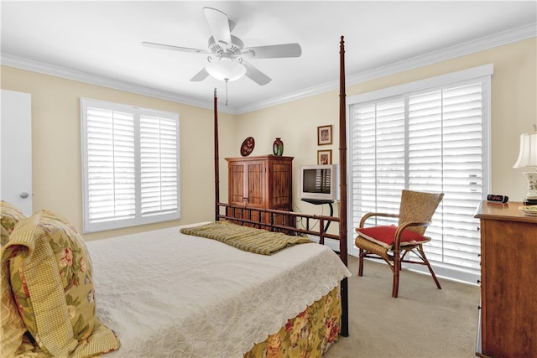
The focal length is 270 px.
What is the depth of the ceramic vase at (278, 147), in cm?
428.9
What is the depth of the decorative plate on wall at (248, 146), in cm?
482.4
